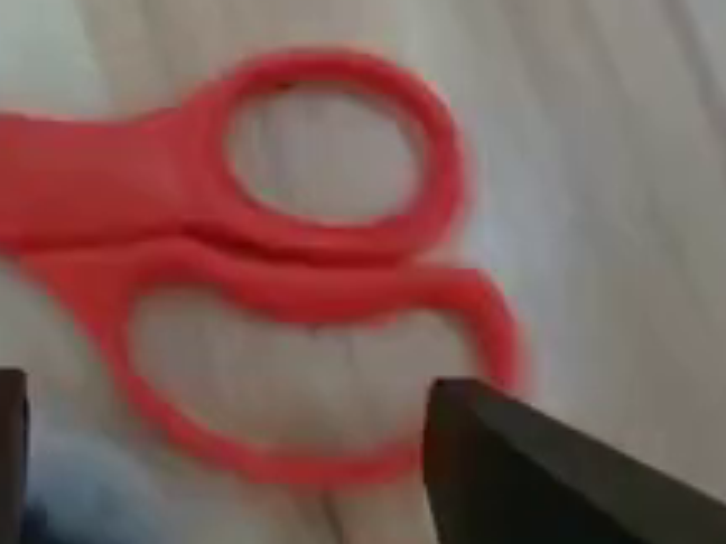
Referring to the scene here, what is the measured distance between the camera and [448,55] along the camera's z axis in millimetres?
151

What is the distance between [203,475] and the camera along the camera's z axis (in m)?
0.142

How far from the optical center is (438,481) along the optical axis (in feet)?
0.341

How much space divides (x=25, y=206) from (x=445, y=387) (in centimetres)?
6.1

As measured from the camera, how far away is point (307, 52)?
14.3 cm

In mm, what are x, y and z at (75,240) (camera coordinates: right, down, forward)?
(-37, -4, 136)

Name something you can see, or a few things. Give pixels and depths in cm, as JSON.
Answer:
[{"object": "red-handled scissors", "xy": [230, 246], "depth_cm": 14.1}]

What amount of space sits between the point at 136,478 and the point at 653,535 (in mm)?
81

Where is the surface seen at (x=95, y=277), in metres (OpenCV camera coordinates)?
(-0.034, 0.001, 0.136)

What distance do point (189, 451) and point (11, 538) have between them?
1.79 inches

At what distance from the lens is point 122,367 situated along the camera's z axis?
138 millimetres

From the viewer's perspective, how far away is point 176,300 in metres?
0.142

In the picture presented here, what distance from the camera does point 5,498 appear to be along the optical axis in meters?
0.090

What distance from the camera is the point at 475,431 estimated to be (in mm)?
95

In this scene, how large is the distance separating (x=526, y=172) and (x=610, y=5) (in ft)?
0.084
